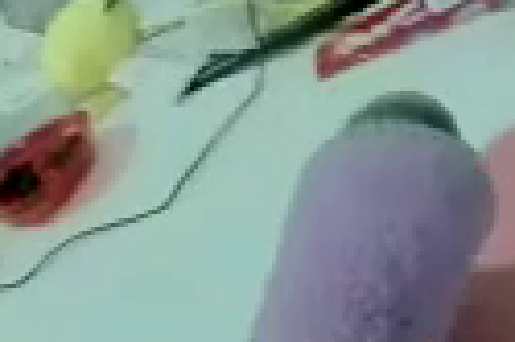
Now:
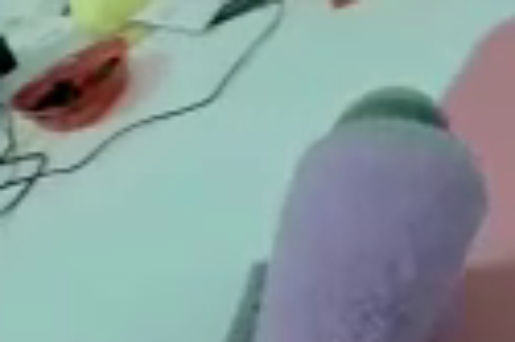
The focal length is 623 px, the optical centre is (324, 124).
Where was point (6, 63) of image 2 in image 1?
out of view
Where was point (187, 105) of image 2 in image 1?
[147, 205]
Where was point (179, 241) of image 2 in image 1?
out of view
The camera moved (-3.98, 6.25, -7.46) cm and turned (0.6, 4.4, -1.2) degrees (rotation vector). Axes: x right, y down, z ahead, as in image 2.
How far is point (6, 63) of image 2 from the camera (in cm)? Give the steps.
Match in image 1: out of view, so can't triangulate
Estimated depth ≈ 49.4 cm
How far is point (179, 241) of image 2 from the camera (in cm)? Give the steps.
Match in image 1: out of view, so can't triangulate
Estimated depth ≈ 29.9 cm
